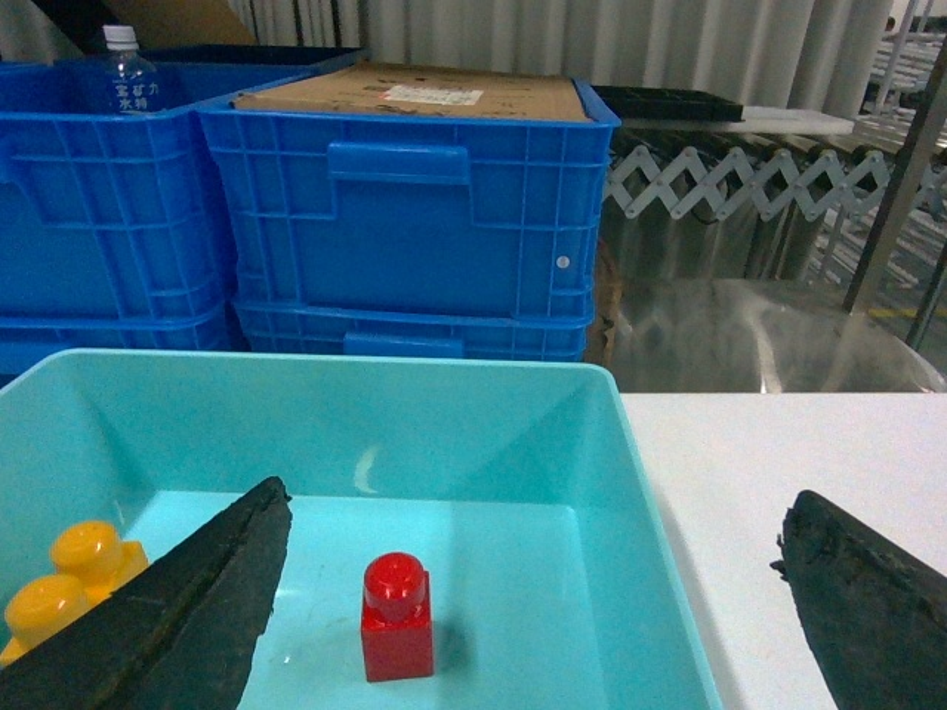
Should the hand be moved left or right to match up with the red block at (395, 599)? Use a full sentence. Relative to the gripper, the red block at (395, 599) is on the left.
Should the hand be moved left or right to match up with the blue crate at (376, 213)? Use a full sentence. Relative to the gripper, the blue crate at (376, 213) is on the left.
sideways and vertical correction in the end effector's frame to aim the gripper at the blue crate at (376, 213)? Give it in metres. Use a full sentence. The in-plane displacement from the gripper axis to the blue crate at (376, 213) amounts to 0.100 m to the left and 0.058 m down.
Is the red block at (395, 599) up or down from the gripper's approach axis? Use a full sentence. In the end effector's frame, pointing straight at the red block at (395, 599) requires the gripper to move down.
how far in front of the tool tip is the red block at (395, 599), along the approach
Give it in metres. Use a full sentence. Along where the gripper points, the separation between its tips and the red block at (395, 599) is 0.091 m.
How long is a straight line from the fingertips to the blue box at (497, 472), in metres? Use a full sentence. From the end effector fingertips to the blue box at (497, 472) it is 0.270 m.
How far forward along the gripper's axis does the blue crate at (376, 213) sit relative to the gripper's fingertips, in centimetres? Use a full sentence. The gripper's remaining advance to be level with the blue crate at (376, 213) is 38.8 cm.
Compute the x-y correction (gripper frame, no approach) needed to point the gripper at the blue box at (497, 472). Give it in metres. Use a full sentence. The in-plane displacement from the gripper axis to the blue box at (497, 472) amounts to 0.004 m to the left and 0.170 m down.
